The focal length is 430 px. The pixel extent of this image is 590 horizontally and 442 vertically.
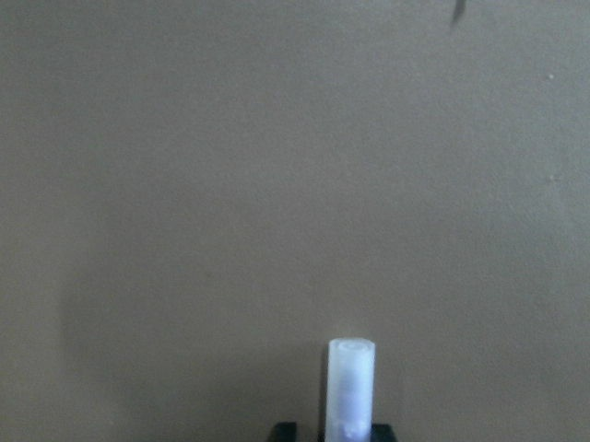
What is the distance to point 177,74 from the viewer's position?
0.483ft

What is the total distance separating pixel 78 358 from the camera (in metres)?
0.149

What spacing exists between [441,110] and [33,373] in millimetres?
171

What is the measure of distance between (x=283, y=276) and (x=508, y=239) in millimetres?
82

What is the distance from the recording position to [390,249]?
152 mm

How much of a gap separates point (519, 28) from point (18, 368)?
8.40 inches

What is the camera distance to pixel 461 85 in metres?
0.151

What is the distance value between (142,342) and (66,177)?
63 millimetres

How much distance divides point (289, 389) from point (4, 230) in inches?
4.48

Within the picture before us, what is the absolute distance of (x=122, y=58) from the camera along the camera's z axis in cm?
14.6

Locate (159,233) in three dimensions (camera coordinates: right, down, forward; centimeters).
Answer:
(-4.8, 0.5, 14.9)

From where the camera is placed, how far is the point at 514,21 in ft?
0.495

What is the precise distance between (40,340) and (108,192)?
5.7 centimetres

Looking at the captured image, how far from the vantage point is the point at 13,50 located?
0.145 metres

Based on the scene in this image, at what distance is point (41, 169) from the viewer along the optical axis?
14.6cm

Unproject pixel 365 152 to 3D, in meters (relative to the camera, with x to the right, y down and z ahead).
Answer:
(0.024, -0.024, 0.150)

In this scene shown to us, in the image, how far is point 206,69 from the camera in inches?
5.80

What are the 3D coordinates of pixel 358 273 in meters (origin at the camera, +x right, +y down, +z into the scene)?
(0.022, 0.019, 0.152)
